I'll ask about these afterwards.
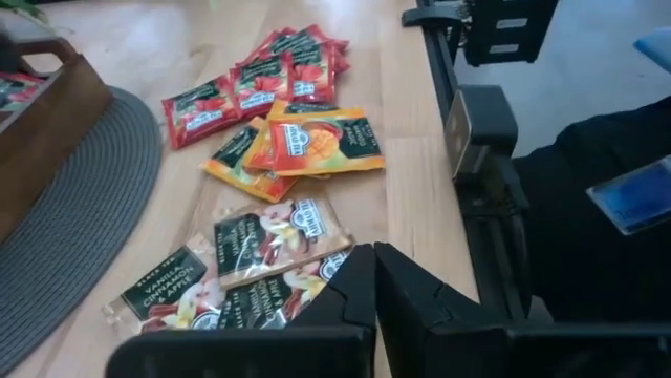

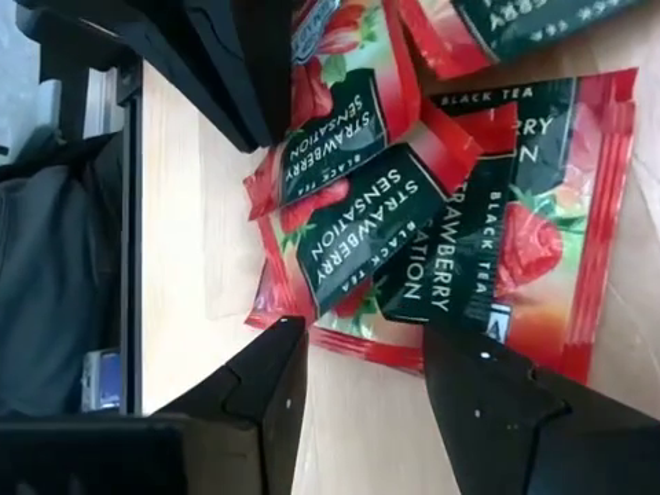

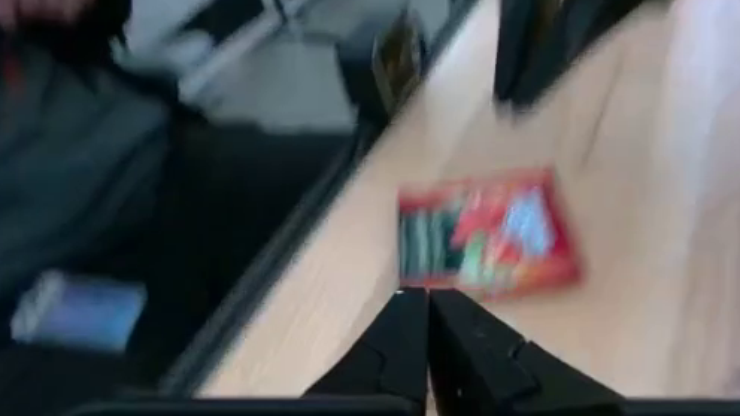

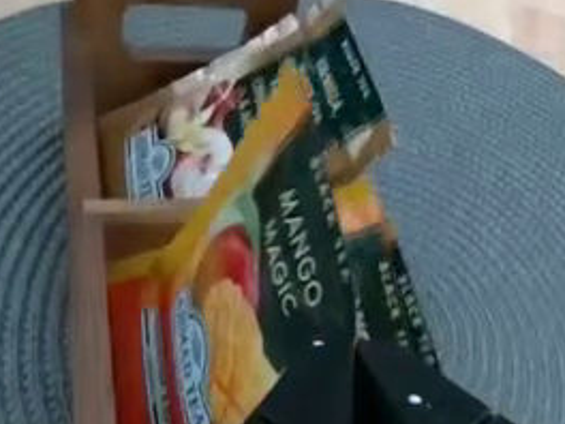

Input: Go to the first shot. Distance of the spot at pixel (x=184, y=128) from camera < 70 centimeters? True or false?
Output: true
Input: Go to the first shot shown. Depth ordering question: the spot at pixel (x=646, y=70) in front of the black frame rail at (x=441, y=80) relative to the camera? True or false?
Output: false
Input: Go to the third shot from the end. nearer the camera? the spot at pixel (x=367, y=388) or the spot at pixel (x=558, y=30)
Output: Out of the spot at pixel (x=367, y=388) and the spot at pixel (x=558, y=30), closest to the camera is the spot at pixel (x=558, y=30).
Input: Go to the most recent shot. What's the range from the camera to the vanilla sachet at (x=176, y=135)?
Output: Looking through the camera, the vanilla sachet at (x=176, y=135) is about 20.4 centimeters away.
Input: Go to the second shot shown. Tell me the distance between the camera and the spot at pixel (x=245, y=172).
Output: Looking through the camera, the spot at pixel (x=245, y=172) is about 17.3 centimeters away.
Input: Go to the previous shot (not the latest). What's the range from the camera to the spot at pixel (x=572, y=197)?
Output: The distance from the camera to the spot at pixel (x=572, y=197) is 22.9 centimeters.
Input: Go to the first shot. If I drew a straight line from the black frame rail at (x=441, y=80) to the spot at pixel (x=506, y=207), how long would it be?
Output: A straight line from the black frame rail at (x=441, y=80) to the spot at pixel (x=506, y=207) would be 16.1 centimeters long.
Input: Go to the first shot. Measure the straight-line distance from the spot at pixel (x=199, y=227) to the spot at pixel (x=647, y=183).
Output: The Euclidean distance from the spot at pixel (x=199, y=227) to the spot at pixel (x=647, y=183) measures 50.6 centimeters.
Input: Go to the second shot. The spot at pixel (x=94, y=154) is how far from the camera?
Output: From the lens, the spot at pixel (x=94, y=154) is about 70.7 centimeters away.
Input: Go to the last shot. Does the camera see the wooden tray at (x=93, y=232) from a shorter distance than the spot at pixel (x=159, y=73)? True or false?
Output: true
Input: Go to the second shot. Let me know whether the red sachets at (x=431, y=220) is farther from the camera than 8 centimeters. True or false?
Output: true
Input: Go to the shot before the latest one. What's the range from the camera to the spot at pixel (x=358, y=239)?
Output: The camera depth at the spot at pixel (x=358, y=239) is 24.4 centimeters.
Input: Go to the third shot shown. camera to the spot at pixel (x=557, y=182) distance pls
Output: Seen from the camera, the spot at pixel (x=557, y=182) lies at a depth of 23.7 centimeters.
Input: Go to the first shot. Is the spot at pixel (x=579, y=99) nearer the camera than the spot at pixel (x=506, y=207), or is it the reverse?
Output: Between the spot at pixel (x=579, y=99) and the spot at pixel (x=506, y=207), the one more in the foreground is the spot at pixel (x=506, y=207).
